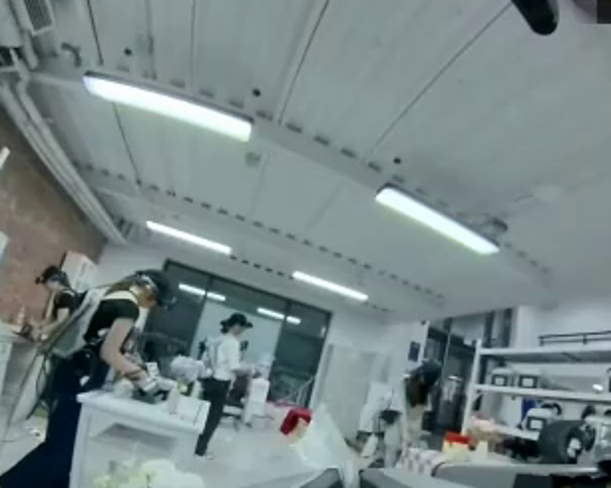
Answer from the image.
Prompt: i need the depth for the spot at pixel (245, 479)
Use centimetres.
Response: The spot at pixel (245, 479) sits about 233.9 centimetres away.

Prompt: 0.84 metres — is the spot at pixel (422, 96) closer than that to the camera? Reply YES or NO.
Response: NO

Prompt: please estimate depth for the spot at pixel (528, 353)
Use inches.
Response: It's about 98.4 inches away.

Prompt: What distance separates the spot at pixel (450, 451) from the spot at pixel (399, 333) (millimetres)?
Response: About 4034 millimetres apart.

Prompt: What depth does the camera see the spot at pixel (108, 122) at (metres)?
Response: The camera is 2.846 metres from the spot at pixel (108, 122).

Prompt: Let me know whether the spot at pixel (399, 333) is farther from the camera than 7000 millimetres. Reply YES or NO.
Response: NO

